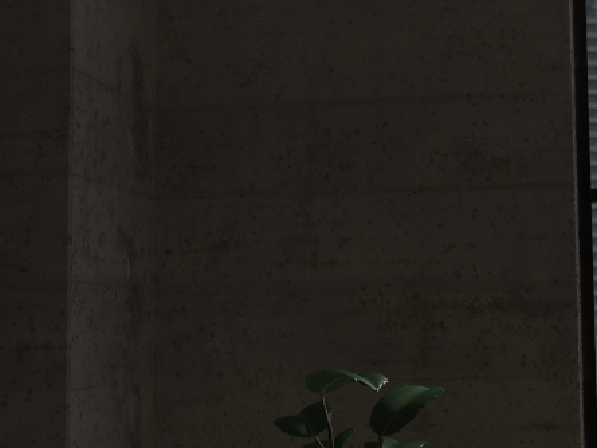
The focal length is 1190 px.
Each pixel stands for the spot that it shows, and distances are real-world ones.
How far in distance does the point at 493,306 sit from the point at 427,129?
40cm

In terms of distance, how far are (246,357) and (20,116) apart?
713 mm

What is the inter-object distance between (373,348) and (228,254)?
380 mm

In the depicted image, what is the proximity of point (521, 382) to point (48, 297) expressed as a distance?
0.97m

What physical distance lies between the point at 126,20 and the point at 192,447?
925 mm

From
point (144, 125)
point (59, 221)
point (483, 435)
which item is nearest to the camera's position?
point (59, 221)

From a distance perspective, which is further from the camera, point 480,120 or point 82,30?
point 480,120

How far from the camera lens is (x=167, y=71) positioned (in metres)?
2.69

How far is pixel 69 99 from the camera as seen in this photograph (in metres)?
2.26

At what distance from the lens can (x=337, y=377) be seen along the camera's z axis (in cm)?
192

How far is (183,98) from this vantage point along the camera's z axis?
105 inches

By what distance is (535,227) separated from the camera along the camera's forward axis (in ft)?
8.11

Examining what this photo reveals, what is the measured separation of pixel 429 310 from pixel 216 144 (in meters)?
0.60

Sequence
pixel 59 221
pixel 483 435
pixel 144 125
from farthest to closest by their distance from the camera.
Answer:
pixel 144 125, pixel 483 435, pixel 59 221

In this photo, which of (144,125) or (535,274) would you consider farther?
(144,125)

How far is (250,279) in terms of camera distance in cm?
260

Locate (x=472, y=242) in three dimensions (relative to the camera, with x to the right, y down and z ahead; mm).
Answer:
(369, 38, 2500)

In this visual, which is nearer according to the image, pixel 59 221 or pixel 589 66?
pixel 59 221

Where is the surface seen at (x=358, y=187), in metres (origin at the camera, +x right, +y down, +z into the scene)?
(0.13, -0.08, 2.57)

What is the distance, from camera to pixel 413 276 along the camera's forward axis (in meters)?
2.52

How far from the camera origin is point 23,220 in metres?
2.25

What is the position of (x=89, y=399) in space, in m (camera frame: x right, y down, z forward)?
(-0.40, 0.33, 2.30)

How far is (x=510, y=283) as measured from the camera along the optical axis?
2477mm
